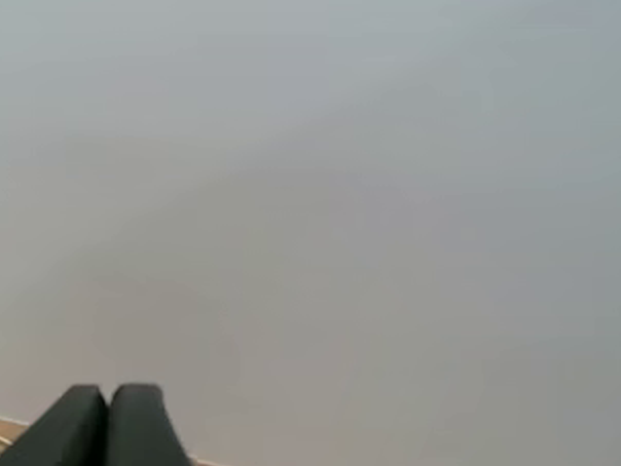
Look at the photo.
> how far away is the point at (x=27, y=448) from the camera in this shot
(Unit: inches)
3.5 in
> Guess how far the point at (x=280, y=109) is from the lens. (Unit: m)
0.492 m
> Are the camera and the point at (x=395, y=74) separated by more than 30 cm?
yes
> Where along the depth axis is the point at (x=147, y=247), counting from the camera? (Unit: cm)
53.9 cm
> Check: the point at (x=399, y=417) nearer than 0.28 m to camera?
no
